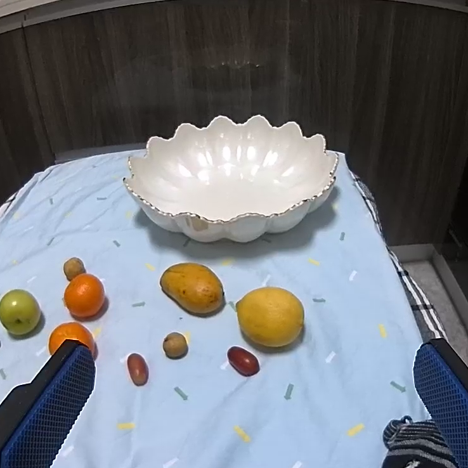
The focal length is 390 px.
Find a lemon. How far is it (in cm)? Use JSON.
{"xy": [271, 313], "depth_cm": 33.1}
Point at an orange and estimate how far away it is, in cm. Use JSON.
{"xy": [84, 293], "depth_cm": 37.2}
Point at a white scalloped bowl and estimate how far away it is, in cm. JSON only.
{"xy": [235, 182], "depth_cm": 58.9}
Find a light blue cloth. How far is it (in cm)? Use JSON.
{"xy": [242, 459], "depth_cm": 26.3}
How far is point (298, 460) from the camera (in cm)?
26.2
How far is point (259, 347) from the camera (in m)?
0.354
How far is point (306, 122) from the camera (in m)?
0.819
